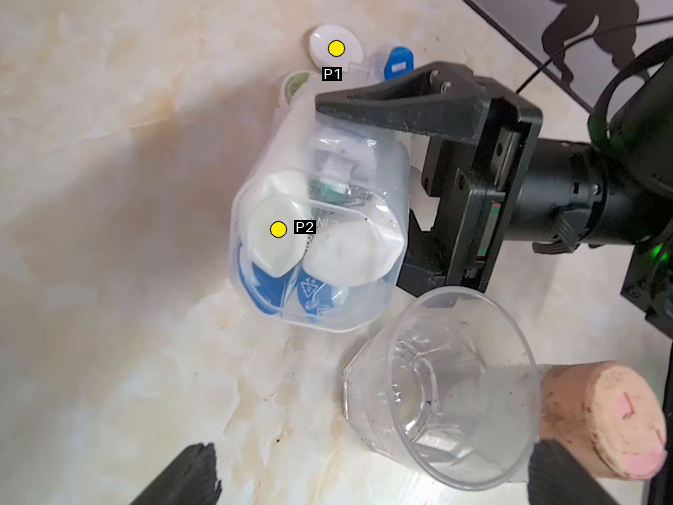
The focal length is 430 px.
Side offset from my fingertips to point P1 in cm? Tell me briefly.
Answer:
2.9 cm left, roughly.
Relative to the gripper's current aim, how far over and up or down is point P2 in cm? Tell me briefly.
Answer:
Go 3.3 cm left and 1.7 cm up.
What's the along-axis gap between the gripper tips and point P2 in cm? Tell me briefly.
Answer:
Something like 7.5 cm.
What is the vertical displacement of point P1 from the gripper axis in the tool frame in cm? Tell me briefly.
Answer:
Just 4.9 cm up.
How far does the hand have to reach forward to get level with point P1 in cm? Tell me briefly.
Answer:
Around 33.1 cm forward.
